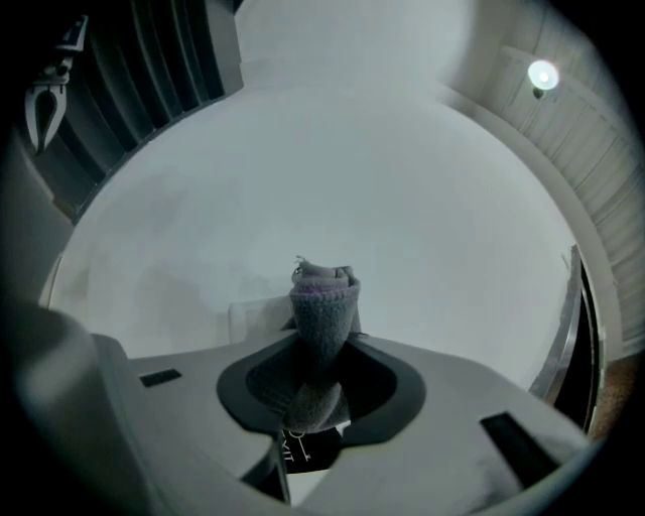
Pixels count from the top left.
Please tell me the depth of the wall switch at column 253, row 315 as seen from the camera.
About 0.126 m from the camera.
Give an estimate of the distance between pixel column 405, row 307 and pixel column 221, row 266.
Around 0.189 m.
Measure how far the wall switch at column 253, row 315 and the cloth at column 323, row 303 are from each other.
Estimated: 0.089 m.
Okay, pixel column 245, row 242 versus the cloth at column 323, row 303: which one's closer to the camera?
Should be the cloth at column 323, row 303.
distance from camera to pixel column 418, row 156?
Maybe 0.220 m.
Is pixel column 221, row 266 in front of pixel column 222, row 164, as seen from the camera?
Yes.
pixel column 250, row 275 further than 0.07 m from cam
Yes.
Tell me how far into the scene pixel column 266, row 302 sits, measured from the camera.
0.131 m or so.
